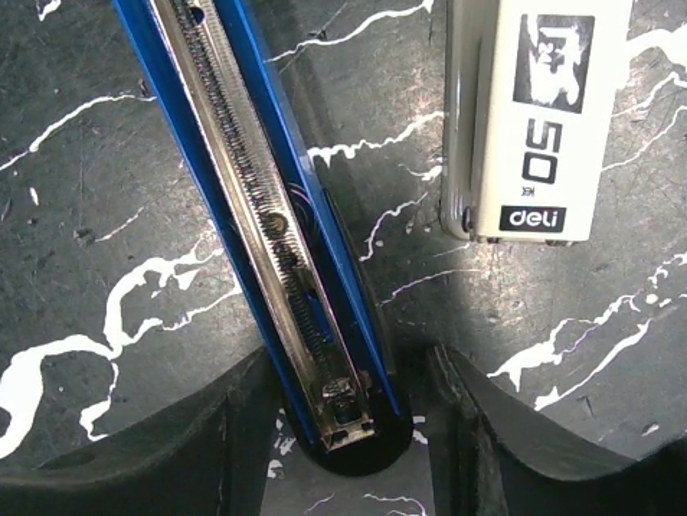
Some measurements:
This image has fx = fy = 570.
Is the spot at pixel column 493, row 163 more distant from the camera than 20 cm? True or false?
false
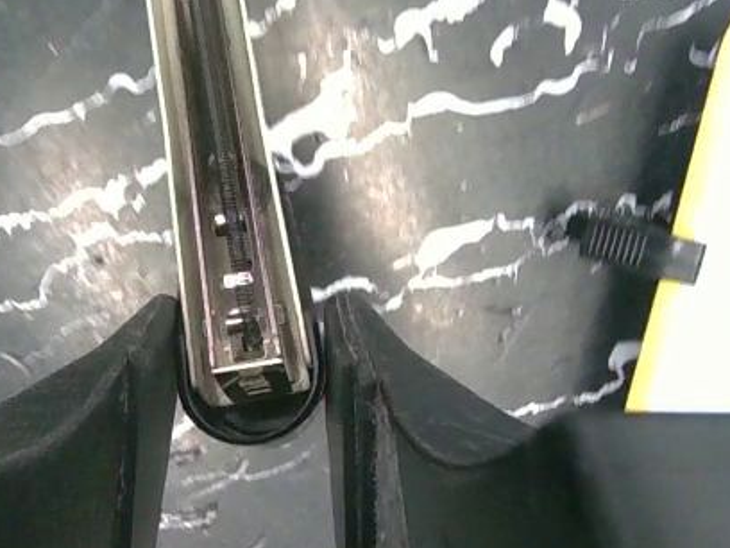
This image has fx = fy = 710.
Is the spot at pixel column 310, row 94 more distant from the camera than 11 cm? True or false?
true
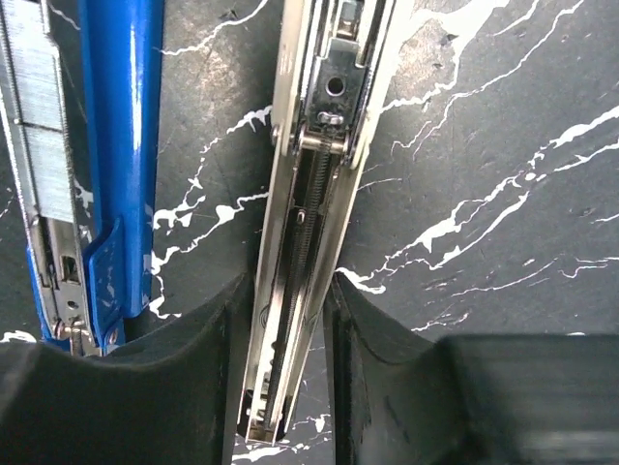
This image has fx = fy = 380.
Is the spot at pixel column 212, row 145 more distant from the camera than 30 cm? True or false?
false
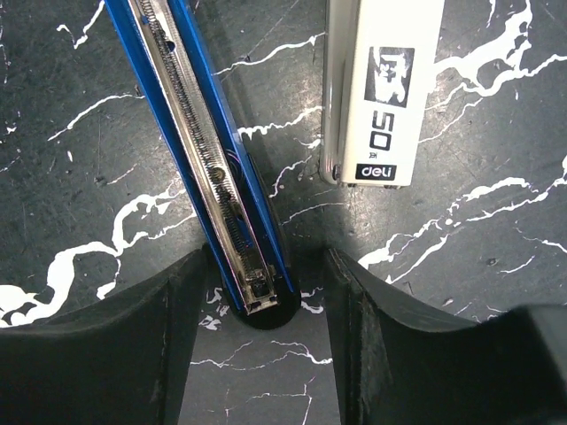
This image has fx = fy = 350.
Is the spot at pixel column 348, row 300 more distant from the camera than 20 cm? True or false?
false
